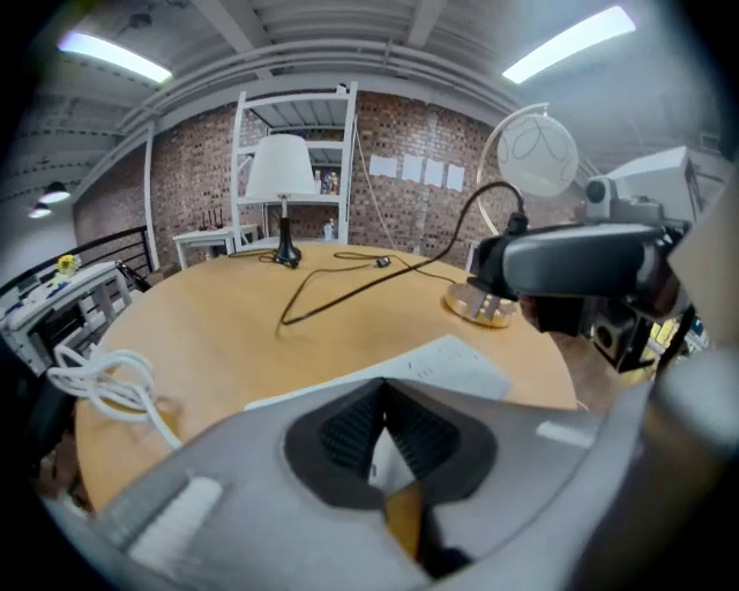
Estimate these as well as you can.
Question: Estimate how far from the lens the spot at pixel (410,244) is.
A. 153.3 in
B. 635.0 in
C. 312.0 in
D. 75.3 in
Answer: D

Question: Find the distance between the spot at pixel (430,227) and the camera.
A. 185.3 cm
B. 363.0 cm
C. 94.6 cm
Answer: A

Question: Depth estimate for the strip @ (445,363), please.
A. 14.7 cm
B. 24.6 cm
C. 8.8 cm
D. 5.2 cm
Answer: A

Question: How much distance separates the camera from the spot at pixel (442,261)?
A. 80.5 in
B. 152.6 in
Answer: A

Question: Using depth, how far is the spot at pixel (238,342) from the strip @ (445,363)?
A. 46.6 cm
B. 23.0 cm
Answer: B

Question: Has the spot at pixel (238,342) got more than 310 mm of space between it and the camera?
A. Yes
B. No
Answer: B

